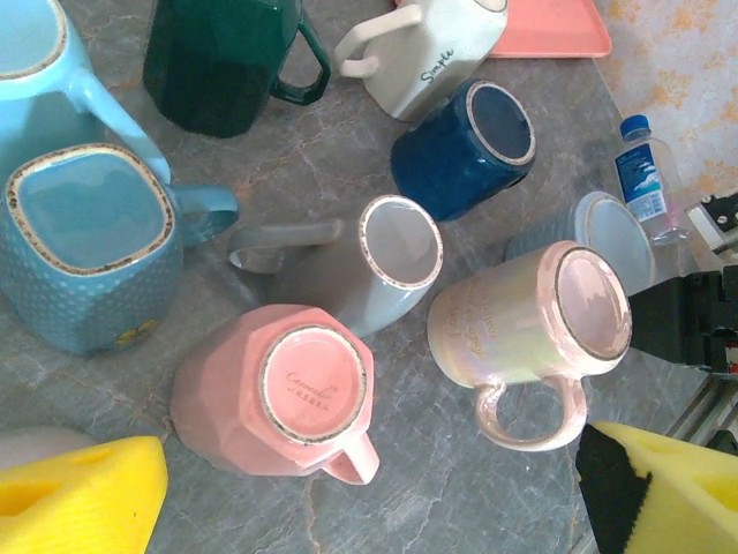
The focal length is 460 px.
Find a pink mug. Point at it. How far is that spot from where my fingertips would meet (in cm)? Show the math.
Where the fingertips would meet: at (369, 446), depth: about 9.4 cm
Pink mug: at (272, 392), depth: about 17.4 cm
Ahead = object depth - fingertip depth = 17.4 - 9.4 = 8.0 cm
Right of the fingertips: about -3.6 cm
Down from the fingertips: about 0.9 cm
Straight-line distance = sqrt(ahead^2 + right^2 + down^2) = sqrt(8.0^2 + (-3.6)^2 + 0.9^2) = 8.8 cm
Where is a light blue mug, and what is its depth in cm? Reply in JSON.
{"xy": [58, 106], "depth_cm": 18.5}
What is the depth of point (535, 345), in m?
0.272
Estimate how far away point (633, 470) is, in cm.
7.4
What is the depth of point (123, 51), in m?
0.298
